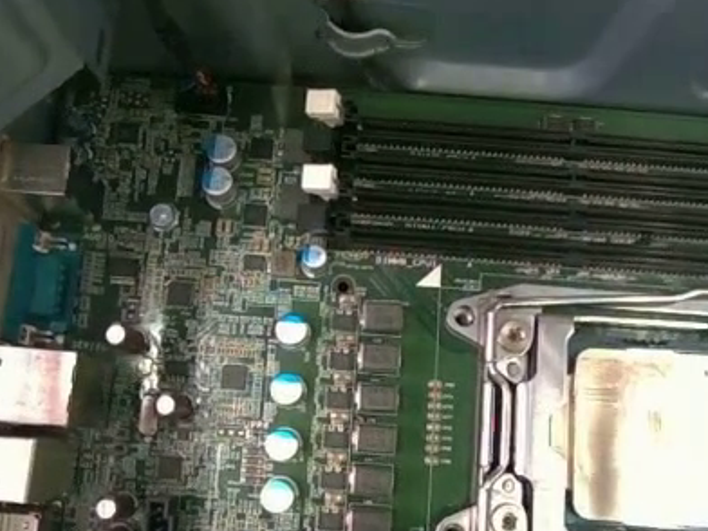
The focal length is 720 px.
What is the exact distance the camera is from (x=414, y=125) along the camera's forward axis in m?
0.199

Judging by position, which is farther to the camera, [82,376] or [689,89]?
[689,89]

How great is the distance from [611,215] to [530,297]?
0.107ft

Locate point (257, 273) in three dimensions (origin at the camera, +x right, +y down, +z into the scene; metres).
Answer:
(-0.026, 0.002, 0.191)

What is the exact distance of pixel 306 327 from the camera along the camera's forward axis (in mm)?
179

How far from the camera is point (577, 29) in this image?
176mm

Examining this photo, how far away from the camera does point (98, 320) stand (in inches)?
7.36

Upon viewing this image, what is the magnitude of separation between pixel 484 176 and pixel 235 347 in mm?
81

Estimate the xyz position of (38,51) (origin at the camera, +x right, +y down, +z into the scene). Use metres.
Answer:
(-0.060, -0.041, 0.138)

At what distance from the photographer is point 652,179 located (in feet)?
0.647

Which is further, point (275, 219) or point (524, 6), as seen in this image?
point (275, 219)

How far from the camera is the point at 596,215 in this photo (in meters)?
0.195

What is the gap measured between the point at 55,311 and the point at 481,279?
111mm

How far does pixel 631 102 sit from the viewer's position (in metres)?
0.202

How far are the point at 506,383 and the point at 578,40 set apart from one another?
0.287 ft

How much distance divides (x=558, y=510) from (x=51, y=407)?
0.399ft

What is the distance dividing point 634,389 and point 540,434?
26 millimetres

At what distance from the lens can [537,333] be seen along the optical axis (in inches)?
7.25

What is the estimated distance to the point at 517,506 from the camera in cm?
17.5

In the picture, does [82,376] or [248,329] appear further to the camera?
[248,329]

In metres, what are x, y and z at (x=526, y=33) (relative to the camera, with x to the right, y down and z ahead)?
(0.042, -0.057, 0.179)
